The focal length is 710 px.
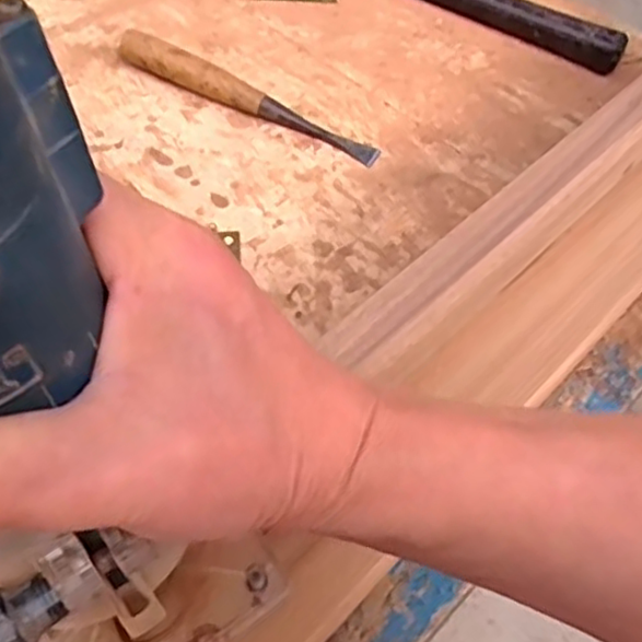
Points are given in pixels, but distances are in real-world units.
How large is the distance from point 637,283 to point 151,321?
0.681m

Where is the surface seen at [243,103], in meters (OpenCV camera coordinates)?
(-0.063, -0.177, 0.573)

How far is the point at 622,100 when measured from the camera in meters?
0.445

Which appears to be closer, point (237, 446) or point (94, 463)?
point (94, 463)

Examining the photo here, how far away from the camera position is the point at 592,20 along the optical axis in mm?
638

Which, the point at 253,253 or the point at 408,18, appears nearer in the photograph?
the point at 253,253

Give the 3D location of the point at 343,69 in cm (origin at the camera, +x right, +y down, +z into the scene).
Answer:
(2.1, -22.4, 62.5)

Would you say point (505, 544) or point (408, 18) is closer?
point (505, 544)

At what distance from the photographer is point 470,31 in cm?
65.9

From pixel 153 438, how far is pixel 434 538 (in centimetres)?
8.3

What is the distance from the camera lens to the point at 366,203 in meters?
0.533

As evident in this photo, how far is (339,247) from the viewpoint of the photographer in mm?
510

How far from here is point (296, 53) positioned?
2.078 feet

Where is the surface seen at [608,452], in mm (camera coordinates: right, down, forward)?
(81, 37, 198)

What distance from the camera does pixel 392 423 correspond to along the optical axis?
200 millimetres

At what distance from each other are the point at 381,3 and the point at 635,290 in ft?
1.298

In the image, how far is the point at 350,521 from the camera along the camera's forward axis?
0.196m

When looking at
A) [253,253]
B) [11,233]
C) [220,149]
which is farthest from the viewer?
[220,149]

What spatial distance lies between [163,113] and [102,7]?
0.567ft

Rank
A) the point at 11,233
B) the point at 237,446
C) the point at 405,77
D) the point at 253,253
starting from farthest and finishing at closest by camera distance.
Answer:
the point at 405,77
the point at 253,253
the point at 237,446
the point at 11,233

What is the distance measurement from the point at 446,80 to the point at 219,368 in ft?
1.706

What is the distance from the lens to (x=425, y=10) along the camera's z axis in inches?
26.58

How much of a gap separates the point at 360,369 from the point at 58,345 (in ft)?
0.626
